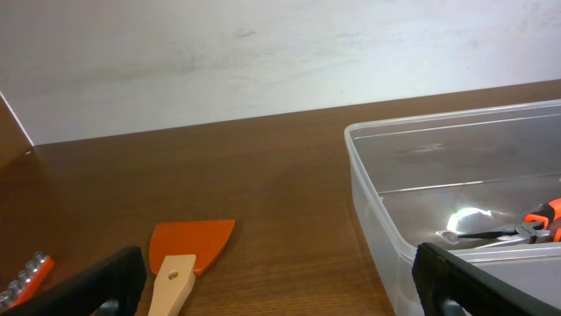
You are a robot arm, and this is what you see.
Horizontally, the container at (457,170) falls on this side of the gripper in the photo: right
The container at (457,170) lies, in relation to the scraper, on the right side of it in the image.
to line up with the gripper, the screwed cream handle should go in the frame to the right.
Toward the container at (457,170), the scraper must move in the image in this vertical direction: up.
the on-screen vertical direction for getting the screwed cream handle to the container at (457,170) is up
